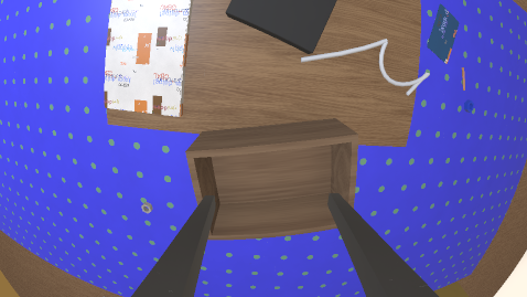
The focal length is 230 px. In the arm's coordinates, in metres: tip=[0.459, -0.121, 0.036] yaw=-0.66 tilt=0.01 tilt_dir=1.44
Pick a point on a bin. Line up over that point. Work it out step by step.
Bin: pixel (273, 177)
Spot straight below the gripper: (267, 149)
Offset right in the picture ≈ 0.013 m
Offset up in the picture ≈ -0.069 m
Picture right, in the arm's axes = (cos(yaw), sin(yaw)) = (cos(-0.66), sin(-0.66)) = (0.790, -0.613)
Picture up, in the arm's axes = (-sin(yaw), cos(yaw)) = (0.613, 0.790)
Move = offset right · picture right + offset up · picture up = 0.013 · (0.790, -0.613) + (-0.069) · (0.613, 0.790) = (-0.032, -0.062) m
New position = tip + move = (0.459, -0.121) + (-0.032, -0.062) = (0.427, -0.183) m
Distance to move = √((-0.032)² + (-0.062)²) = 0.070 m
Already lined up (within 0.02 m)? 0.070 ≥ 0.02, so no
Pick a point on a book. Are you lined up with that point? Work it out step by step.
Book: pixel (148, 46)
Spot straight below the gripper: (267, 149)
Offset right in the picture ≈ -0.150 m
Offset up in the picture ≈ 0.112 m
Picture right, in the arm's axes = (cos(yaw), sin(yaw)) = (cos(-0.66), sin(-0.66)) = (0.790, -0.613)
Picture up, in the arm's axes = (-sin(yaw), cos(yaw)) = (0.613, 0.790)
Move = offset right · picture right + offset up · picture up = -0.150 · (0.790, -0.613) + 0.112 · (0.613, 0.790) = (-0.050, 0.180) m
New position = tip + move = (0.459, -0.121) + (-0.050, 0.180) = (0.409, 0.059) m
Distance to move = √((-0.050)² + 0.180²) = 0.187 m
Lined up (within 0.02 m)? 0.187 ≥ 0.02, so no
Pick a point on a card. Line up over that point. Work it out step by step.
Card: pixel (443, 34)
Spot straight below the gripper: (267, 149)
Offset right in the picture ≈ 0.290 m
Offset up in the picture ≈ 0.149 m
Picture right, in the arm's axes = (cos(yaw), sin(yaw)) = (cos(-0.66), sin(-0.66)) = (0.790, -0.613)
Picture up, in the arm's axes = (-sin(yaw), cos(yaw)) = (0.613, 0.790)
Move = offset right · picture right + offset up · picture up = 0.290 · (0.790, -0.613) + 0.149 · (0.613, 0.790) = (0.320, -0.060) m
New position = tip + move = (0.459, -0.121) + (0.320, -0.060) = (0.779, -0.181) m
Distance to move = √(0.320² + (-0.060)²) = 0.326 m
Already lined up (within 0.02 m)? 0.326 ≥ 0.02, so no
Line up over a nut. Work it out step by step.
Nut: pixel (148, 205)
Spot straight below the gripper: (267, 149)
Offset right in the picture ≈ -0.183 m
Offset up in the picture ≈ -0.126 m
Picture right, in the arm's axes = (cos(yaw), sin(yaw)) = (cos(-0.66), sin(-0.66)) = (0.790, -0.613)
Picture up, in the arm's axes = (-sin(yaw), cos(yaw)) = (0.613, 0.790)
Move = offset right · picture right + offset up · picture up = -0.183 · (0.790, -0.613) + (-0.126) · (0.613, 0.790) = (-0.222, 0.013) m
New position = tip + move = (0.459, -0.121) + (-0.222, 0.013) = (0.237, -0.108) m
Distance to move = √((-0.222)² + 0.013²) = 0.222 m
Already lined up (within 0.02 m)? 0.222 ≥ 0.02, so no
